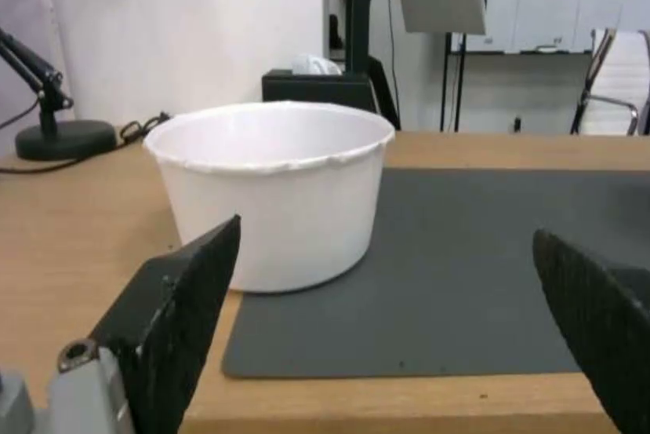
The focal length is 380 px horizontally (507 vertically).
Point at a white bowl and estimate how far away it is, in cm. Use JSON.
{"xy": [294, 167], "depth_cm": 27.0}
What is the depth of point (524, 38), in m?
2.797
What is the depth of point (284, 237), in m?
0.297
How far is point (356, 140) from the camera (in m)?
0.432
